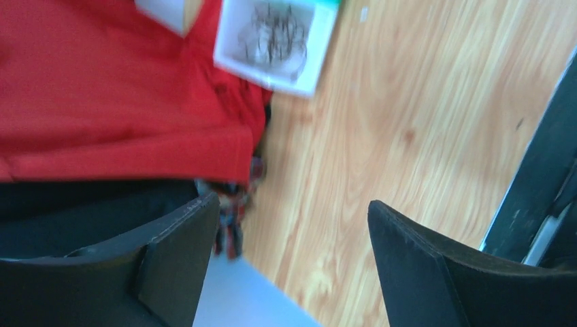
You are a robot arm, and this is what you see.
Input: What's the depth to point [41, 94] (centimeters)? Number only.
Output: 30.1
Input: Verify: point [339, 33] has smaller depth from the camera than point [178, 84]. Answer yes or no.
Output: yes
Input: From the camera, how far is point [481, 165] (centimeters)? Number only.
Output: 31.5
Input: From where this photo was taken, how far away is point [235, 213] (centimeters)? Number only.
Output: 55.9
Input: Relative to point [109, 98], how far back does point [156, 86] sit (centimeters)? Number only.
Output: 11.0
